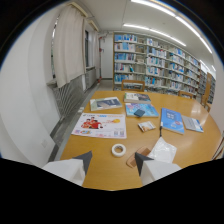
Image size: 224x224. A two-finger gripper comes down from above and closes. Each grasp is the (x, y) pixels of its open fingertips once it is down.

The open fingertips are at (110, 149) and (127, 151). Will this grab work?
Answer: Yes

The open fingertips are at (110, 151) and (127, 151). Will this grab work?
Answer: Yes

